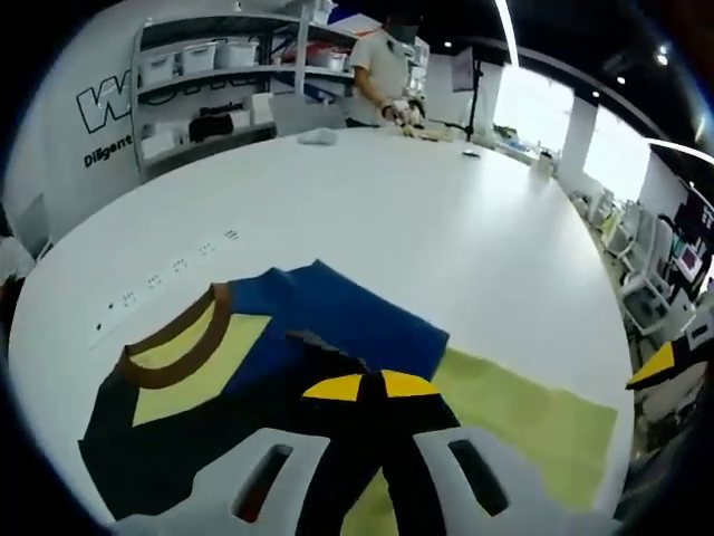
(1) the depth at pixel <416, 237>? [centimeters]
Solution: 31.3
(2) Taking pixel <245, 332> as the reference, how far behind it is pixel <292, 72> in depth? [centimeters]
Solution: 144.3
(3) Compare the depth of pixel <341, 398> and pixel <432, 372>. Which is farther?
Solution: pixel <432, 372>
